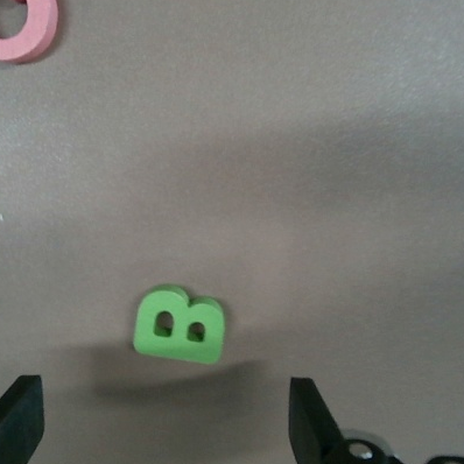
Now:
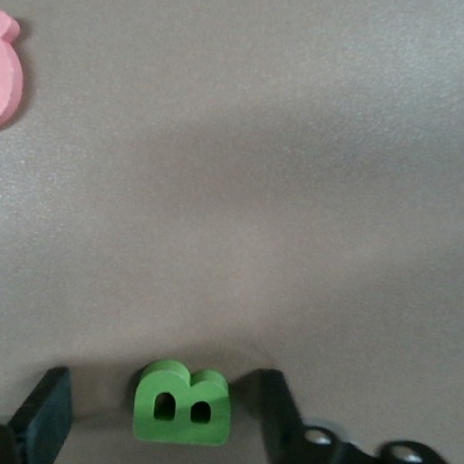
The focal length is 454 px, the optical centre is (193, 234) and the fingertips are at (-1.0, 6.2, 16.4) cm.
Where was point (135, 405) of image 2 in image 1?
[137, 320]
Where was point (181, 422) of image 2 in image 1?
[177, 339]
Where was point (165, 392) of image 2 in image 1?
[165, 311]
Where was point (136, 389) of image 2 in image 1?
[139, 306]
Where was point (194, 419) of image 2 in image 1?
[189, 337]
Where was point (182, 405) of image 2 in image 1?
[180, 323]
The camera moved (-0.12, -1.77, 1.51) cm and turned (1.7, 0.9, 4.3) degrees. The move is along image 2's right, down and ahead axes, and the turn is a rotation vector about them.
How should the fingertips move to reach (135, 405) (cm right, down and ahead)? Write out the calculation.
Match in image 1: (137, 320)
Lens distortion: small
Without the rotation = (137, 320) rotated by (-1.7, -0.9, -4.3) degrees = (137, 338)
Parallax in y = 338 - 405 = -67 px
Pixels from centre = 338 - 234 = 104 px
Depth = (focal length * move down - pixels from centre * move ahead) / parallax = (454 * (-1.77) - 104 * 1.51) / (-67) = (-803.58 - 157.04) / (-67) = -960.62 / (-67) = 14.3 cm
Right of the camera = (x - centre x) * depth / focal length = (135 - 193) * 14.3 / 454 = -1.8 cm
Down from the camera = (y - centre y) * depth / focal length = (405 - 234) * 14.3 / 454 = 5.4 cm
From the fingertips = (right, down, depth) - fingertips = (-1.8, 5.4, 14.3) - (-1.0, 6.2, 16.4) = (-0.8, -0.8, -2.1) cm
Between the fingers? maybe
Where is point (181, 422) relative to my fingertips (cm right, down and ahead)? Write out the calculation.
Match in image 1: (177, 339)
Lens distortion: small
Without the rotation = (177, 339) rotated by (-1.7, -0.9, -4.3) degrees = (178, 355)
Parallax in y = 355 - 422 = -67 px
Pixels from centre = 355 - 234 = 121 px
Depth = (focal length * move down - pixels from centre * move ahead) / parallax = (454 * (-1.77) - 121 * 1.51) / (-67) = (-803.58 - 182.71) / (-67) = -986.29 / (-67) = 14.7 cm
Right of the camera = (x - centre x) * depth / focal length = (181 - 193) * 14.7 / 454 = -0.4 cm
Down from the camera = (y - centre y) * depth / focal length = (422 - 234) * 14.7 / 454 = 6.1 cm
From the fingertips = (right, down, depth) - fingertips = (-0.4, 6.1, 14.7) - (-1.0, 6.2, 16.4) = (0.6, -0.1, -1.7) cm
Between the fingers? yes
